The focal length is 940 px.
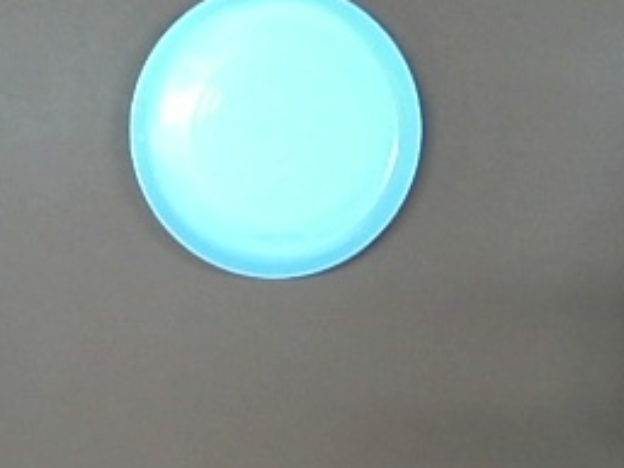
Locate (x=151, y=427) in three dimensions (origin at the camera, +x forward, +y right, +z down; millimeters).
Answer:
(638, -111, 134)

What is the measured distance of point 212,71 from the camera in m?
0.615

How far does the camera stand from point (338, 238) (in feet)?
2.032

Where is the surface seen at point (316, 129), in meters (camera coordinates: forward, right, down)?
(0.618, 0.003, -0.066)

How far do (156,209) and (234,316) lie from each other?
8.8 centimetres

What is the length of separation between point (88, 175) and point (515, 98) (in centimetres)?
28.4

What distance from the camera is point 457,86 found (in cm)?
62.3

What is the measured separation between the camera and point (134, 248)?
63.0 cm

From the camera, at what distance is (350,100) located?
2.019 ft

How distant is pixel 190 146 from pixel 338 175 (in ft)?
0.321

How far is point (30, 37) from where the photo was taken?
0.622m

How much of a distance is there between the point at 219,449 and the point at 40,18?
0.311 meters

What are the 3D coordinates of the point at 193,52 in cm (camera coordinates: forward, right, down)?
(61.2, -7.6, -11.5)

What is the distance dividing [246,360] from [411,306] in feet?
0.384

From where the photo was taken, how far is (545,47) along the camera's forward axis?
2.040 ft

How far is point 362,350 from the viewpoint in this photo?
0.635 metres

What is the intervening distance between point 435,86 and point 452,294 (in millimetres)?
137

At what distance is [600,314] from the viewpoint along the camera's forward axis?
0.633 meters
